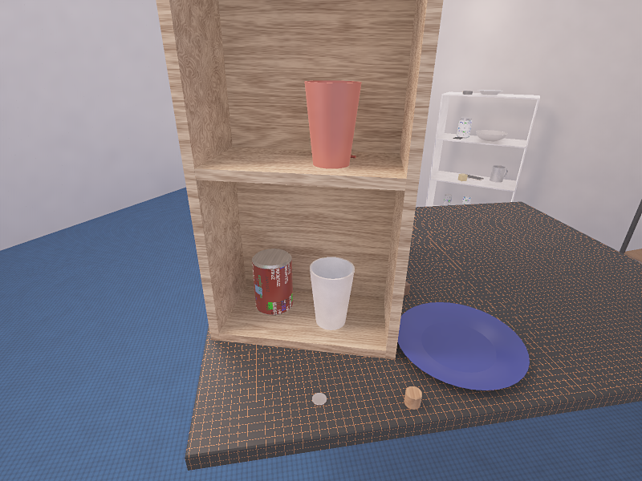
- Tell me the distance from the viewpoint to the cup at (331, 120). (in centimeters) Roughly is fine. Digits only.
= 48
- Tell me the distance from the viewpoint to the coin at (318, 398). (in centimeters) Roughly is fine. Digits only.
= 53
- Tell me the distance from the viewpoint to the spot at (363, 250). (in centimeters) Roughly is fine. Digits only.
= 70
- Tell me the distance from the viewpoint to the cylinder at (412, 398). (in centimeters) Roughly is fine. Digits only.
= 51
